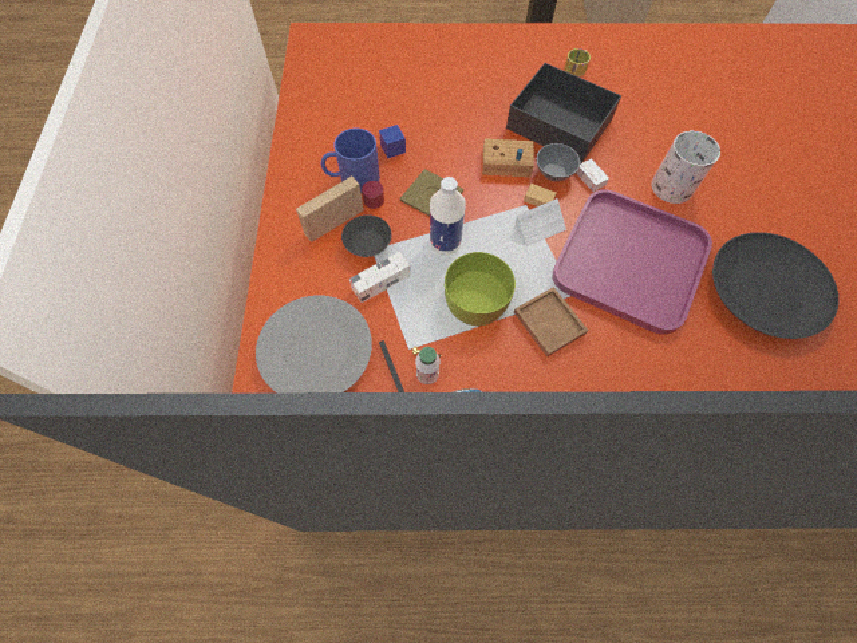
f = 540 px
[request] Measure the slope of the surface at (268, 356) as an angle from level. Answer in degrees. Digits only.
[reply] 22
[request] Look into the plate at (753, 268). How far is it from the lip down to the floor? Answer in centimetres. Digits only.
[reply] 2.9
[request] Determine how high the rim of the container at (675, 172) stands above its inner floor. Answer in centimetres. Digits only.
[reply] 12.2
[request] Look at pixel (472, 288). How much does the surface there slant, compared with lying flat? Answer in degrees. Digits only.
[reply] 0
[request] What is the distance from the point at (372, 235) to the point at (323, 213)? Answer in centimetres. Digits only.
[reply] 11.6
